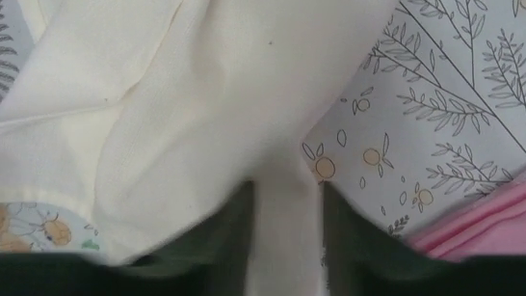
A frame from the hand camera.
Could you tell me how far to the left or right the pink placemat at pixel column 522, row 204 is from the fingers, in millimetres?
105 right
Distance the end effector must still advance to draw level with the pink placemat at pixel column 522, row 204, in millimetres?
5
